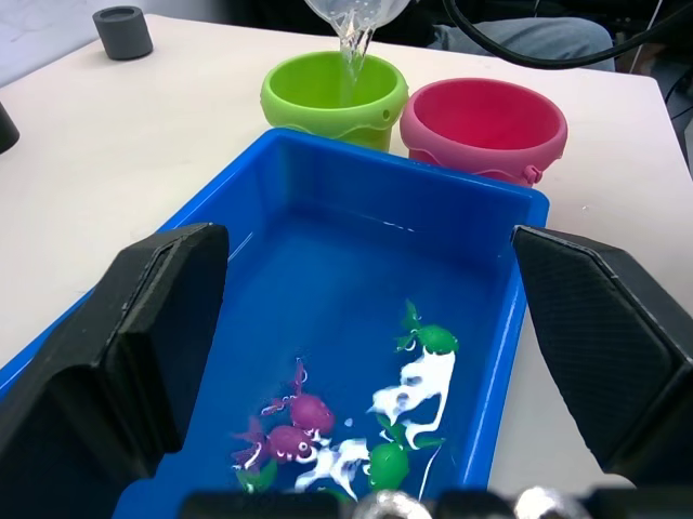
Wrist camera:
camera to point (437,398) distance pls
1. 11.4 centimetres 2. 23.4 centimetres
2
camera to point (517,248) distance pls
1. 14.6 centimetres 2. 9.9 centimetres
2
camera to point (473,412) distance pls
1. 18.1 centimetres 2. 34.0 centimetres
1
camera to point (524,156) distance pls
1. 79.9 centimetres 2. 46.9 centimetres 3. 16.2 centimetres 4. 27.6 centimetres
4
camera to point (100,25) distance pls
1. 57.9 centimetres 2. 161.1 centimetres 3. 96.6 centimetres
1
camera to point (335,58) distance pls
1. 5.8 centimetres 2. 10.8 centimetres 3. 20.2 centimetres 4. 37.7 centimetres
4
